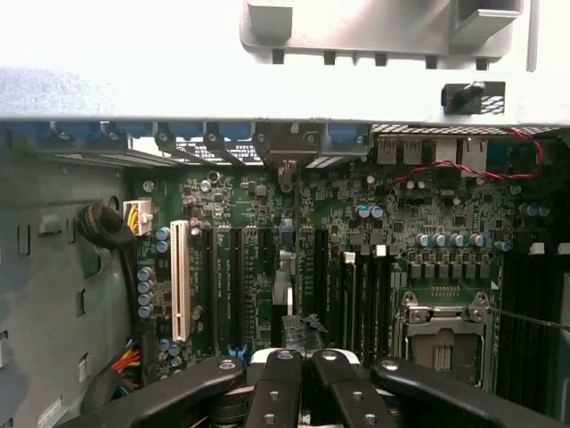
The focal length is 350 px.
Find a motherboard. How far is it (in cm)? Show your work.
Pixel: (383, 247)
Endpoints: (138, 249), (502, 265)
Span in the image = √((502 − 138)² + (265 − 249)²) = 364 px
True span ≈ 27.3 cm
Depth = focal length × true span ÷ span in the image = 350 × 27.3 ÷ 364 = 26.2 cm
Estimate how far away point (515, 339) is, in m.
0.266
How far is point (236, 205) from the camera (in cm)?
25.7
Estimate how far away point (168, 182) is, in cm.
25.4
